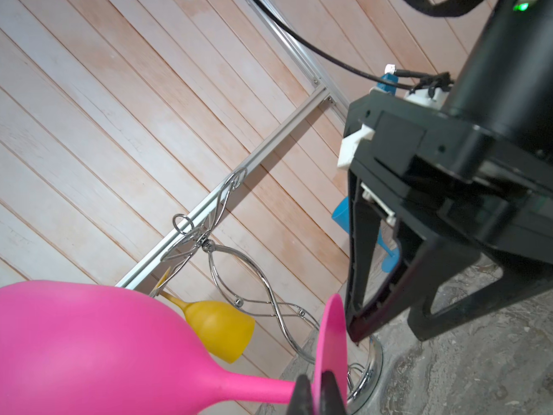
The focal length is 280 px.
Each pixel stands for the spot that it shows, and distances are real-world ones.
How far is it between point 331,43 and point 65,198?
0.684 m

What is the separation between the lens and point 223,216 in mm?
707

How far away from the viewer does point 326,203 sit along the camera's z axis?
779 mm

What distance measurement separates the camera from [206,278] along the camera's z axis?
668 mm

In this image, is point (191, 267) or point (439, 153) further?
point (191, 267)

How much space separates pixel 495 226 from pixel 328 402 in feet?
0.237

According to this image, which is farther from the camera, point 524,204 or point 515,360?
point 515,360

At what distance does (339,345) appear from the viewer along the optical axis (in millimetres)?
111

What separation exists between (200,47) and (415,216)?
0.801 metres

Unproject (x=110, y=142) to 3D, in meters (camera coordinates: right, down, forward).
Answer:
(-0.353, -0.128, 0.679)

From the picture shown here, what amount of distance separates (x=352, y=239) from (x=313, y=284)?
2.021 feet

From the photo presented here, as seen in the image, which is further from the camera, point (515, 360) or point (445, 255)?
point (515, 360)

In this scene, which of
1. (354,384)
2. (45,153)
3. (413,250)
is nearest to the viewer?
(413,250)

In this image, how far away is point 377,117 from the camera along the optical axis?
4.32 inches

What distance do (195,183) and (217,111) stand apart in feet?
0.594

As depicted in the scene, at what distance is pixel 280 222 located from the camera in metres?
0.738

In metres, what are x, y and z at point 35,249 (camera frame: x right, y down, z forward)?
(-0.456, 0.078, 0.605)

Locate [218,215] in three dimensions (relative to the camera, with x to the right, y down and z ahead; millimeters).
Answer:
(-131, 21, 681)

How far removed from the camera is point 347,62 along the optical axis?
73.2cm

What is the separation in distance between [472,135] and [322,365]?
0.077 m

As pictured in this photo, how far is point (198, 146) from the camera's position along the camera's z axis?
0.722m

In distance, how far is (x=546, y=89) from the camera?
0.078 meters

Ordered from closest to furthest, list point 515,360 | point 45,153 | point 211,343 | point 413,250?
point 413,250 → point 515,360 → point 211,343 → point 45,153
